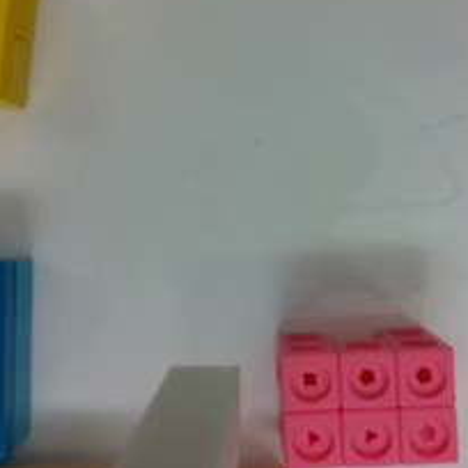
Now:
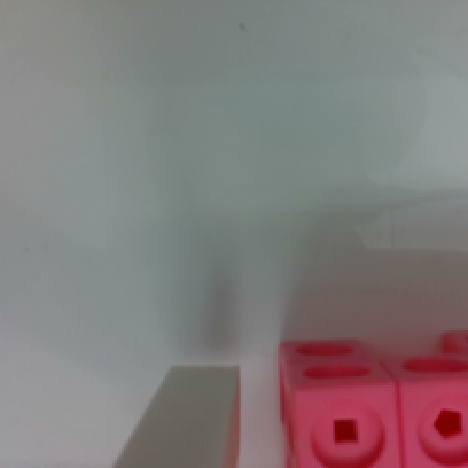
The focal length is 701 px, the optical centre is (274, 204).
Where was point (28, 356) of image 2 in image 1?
[125, 337]
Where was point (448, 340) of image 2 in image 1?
[378, 333]
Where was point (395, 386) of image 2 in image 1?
[337, 355]
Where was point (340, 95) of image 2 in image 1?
[316, 182]
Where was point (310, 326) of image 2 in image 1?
[295, 323]
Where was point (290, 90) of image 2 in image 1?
[285, 179]
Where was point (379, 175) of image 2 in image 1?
[339, 231]
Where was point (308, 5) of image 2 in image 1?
[297, 128]
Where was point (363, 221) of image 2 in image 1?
[328, 259]
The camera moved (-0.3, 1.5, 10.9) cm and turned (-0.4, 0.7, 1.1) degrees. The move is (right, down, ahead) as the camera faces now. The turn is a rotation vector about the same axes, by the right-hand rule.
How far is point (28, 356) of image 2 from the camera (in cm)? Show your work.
Same point in image 1: (125, 337)
Lens distortion: small
With the camera's turn undone = (125, 337) rotated by (0.4, -0.7, -1.1) degrees = (119, 335)
Shift in x = 119 - 28 = 91 px
Pixels from centre = 119 - 274 = -155 px
Depth = (focal length · move right - pixels from centre · move ahead) / shift = (701 · (-0.3) - (-155) · 10.9) / 91 = (-210.3 - (-1689.5)) / 91 = 1479.2 / 91 = 16.3 cm
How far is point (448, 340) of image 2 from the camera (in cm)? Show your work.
Same point in image 1: (378, 333)
Lens distortion: small
With the camera's turn undone = (378, 333) rotated by (0.4, -0.7, -1.1) degrees = (372, 326)
Shift in x = 372 - 448 = -76 px
Pixels from centre = 372 - 274 = 98 px
Depth = (focal length · move right - pixels from centre · move ahead) / shift = (701 · (-0.3) - 98 · 10.9) / (-76) = (-210.3 - 1068.2) / (-76) = -1278.5 / (-76) = 16.8 cm
